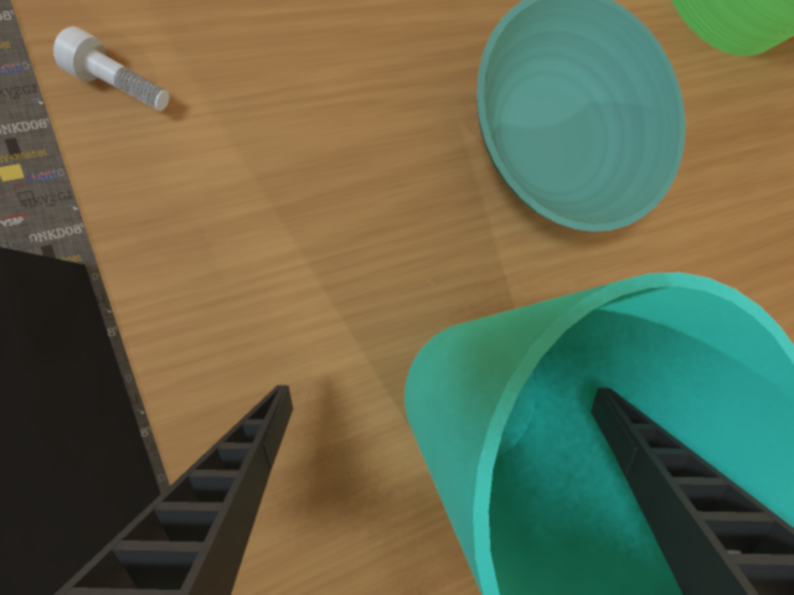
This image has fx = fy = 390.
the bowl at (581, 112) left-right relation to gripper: right
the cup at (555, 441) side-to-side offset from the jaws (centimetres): right 5
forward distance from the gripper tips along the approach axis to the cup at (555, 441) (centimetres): 2
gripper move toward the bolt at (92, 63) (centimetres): left 12, up 10, forward 5
